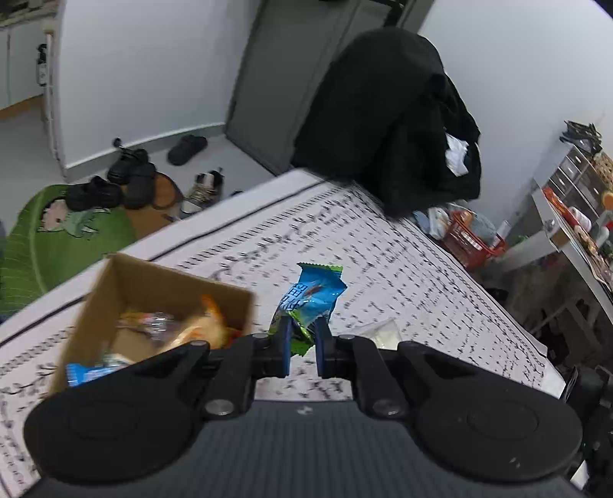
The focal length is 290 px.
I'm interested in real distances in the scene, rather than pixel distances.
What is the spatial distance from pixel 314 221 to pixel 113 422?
43.8 cm

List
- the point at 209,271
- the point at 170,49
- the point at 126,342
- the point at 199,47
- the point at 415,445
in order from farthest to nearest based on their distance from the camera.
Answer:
the point at 199,47 > the point at 170,49 > the point at 209,271 > the point at 126,342 > the point at 415,445

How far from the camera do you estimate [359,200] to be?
0.548 metres

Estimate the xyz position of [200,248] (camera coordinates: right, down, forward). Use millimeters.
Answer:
(-137, -9, 364)

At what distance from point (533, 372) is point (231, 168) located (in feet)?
4.394

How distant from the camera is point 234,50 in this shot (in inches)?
42.12

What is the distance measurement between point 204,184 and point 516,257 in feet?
3.196

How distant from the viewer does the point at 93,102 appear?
0.743m

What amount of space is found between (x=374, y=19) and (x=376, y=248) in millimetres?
884

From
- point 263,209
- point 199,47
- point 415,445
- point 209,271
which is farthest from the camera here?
point 199,47

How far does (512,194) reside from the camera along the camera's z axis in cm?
72.8

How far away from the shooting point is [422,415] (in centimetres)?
5.4

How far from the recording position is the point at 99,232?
30.88 inches

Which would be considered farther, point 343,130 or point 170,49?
point 170,49

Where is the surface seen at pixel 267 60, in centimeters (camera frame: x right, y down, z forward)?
(-16.4, -89.8, 108.2)

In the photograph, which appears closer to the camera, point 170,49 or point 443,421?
point 443,421

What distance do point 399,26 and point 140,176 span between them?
43.43 inches

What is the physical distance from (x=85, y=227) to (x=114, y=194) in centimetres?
16.6

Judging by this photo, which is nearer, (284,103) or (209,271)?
(209,271)

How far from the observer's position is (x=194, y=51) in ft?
3.040

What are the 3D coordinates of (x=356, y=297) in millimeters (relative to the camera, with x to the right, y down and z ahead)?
(75, 58, 398)

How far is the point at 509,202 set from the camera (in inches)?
29.28

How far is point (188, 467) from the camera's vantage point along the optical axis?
39 mm
